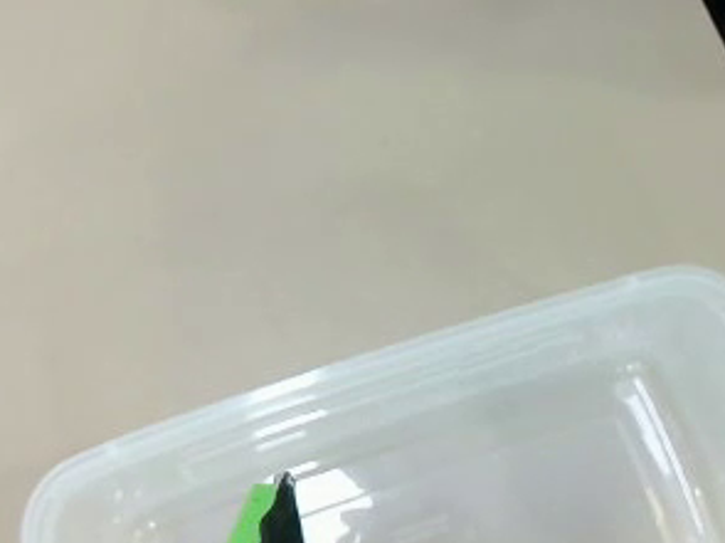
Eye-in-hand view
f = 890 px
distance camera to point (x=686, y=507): 0.438 m.
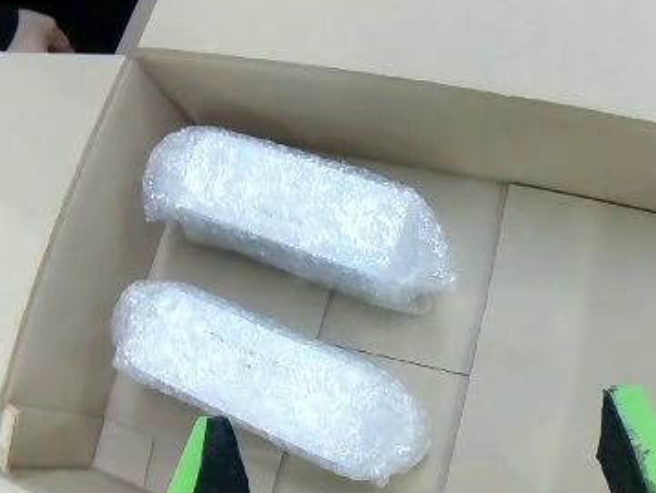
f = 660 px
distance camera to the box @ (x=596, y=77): 0.303 m.
